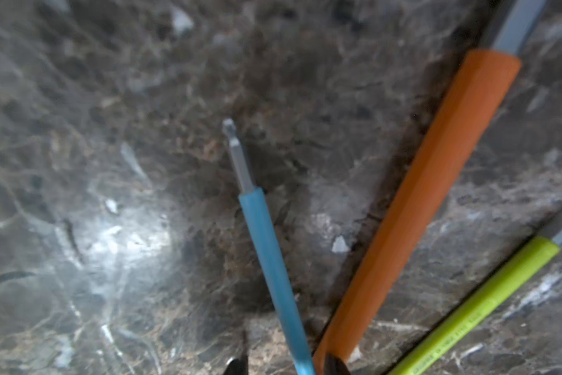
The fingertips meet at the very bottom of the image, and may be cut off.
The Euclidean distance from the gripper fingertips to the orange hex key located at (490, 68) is 4.0 inches.
